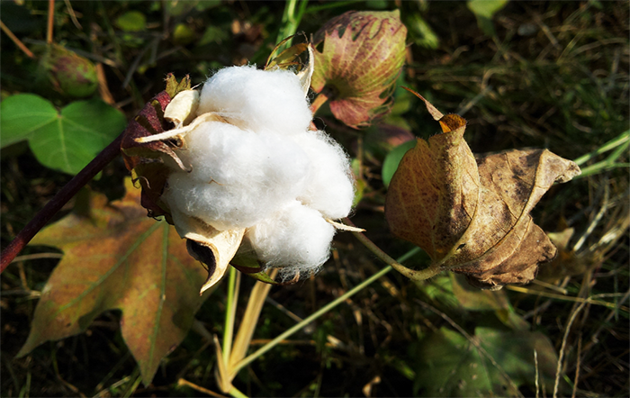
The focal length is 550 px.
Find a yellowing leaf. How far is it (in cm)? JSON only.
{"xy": [119, 279], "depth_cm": 20.0}
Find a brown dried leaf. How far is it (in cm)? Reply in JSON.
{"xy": [473, 205], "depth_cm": 15.0}
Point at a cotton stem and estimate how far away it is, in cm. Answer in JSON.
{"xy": [321, 311], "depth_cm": 21.5}
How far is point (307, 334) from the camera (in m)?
0.255
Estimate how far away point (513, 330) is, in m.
0.232
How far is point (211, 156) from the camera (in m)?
0.125
